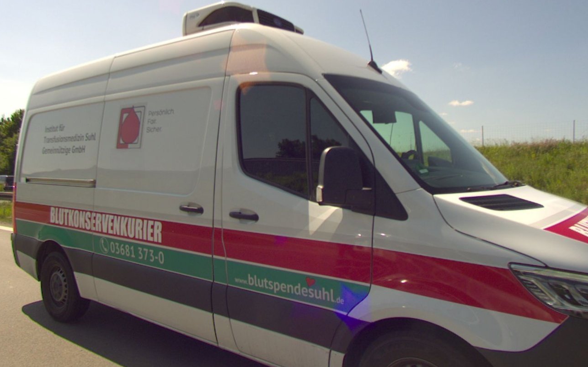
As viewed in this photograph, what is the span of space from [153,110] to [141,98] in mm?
221

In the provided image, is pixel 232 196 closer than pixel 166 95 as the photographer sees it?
Yes

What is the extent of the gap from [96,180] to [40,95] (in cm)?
137

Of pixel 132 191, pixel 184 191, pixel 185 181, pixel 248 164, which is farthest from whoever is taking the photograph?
pixel 248 164

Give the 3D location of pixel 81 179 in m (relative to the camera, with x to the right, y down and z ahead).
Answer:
(-2.13, -0.04, 4.37)

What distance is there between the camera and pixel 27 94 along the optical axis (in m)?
4.88

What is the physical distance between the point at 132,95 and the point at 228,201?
5.82 feet

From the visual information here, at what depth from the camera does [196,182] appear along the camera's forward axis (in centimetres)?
379

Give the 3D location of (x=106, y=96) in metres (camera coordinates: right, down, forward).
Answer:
(-1.81, -0.81, 4.22)

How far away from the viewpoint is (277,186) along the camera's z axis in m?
4.77

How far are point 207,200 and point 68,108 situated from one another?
2004 mm

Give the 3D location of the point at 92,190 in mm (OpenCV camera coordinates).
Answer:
(-1730, 60, 3750)

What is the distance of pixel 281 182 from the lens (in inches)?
188

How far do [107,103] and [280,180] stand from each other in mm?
1916

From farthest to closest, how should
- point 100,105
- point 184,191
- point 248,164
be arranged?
point 248,164 → point 100,105 → point 184,191

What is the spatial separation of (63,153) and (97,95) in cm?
77

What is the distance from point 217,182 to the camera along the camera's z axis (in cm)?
385

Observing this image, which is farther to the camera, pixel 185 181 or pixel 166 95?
pixel 166 95

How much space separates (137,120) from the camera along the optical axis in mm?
4256

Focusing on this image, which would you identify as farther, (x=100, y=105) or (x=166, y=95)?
(x=166, y=95)

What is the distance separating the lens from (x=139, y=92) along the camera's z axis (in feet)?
14.8

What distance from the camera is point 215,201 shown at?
3.44 meters

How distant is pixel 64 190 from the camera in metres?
4.20
